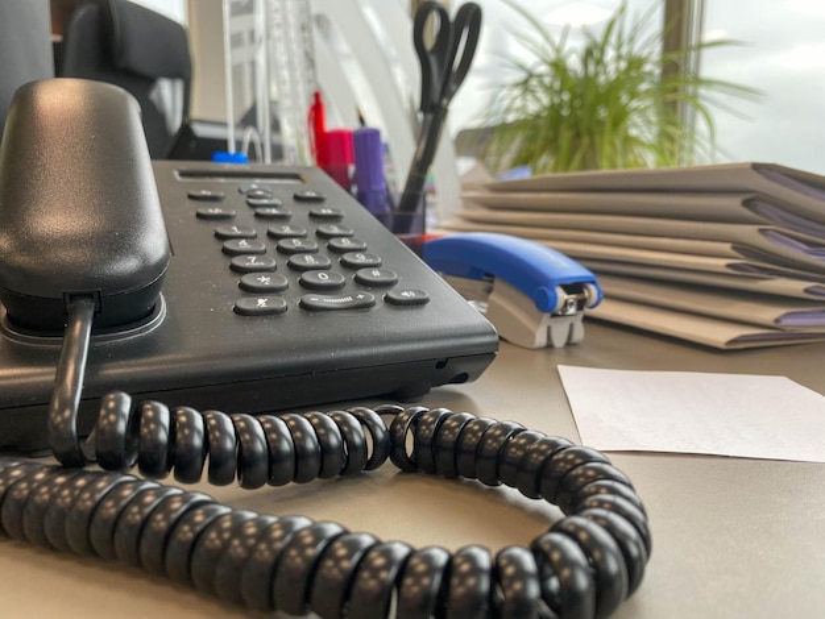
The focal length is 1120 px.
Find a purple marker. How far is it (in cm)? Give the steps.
Position in the image: (370, 174)
Edges: (363, 127), (385, 225)
Size in pixels = sqrt((385 - 363)**2 + (225 - 127)**2) = 100 px
Real size ~ 5.0 cm
Depth = focal length * real size / size in pixels = 1120 * 5.0 / 100 = 56.0 cm
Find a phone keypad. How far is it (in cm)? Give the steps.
Position in the image: (298, 254)
Edges: (187, 194), (422, 304)
Size in pixels = sqrt((422 - 187)**2 + (304 - 194)**2) = 259 px
Real size ~ 9.0 cm
Depth = focal length * real size / size in pixels = 1120 * 9.0 / 259 = 38.9 cm
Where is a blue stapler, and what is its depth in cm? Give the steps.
Position in the image: (518, 286)
Edges: (426, 242), (581, 316)
Size in pixels = sqrt((581 - 426)**2 + (316 - 242)**2) = 172 px
Real size ~ 7.1 cm
Depth = focal length * real size / size in pixels = 1120 * 7.1 / 172 = 46.2 cm
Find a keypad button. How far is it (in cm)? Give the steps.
Position in the image: (338, 302)
Edges: (301, 303), (374, 300)
Size in pixels = sqrt((374 - 301)**2 + (303 - 300)**2) = 73 px
Real size ~ 2.4 cm
Depth = focal length * real size / size in pixels = 1120 * 2.4 / 73 = 36.8 cm
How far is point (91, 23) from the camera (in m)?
0.77
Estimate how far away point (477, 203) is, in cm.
64.4
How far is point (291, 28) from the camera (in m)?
0.69
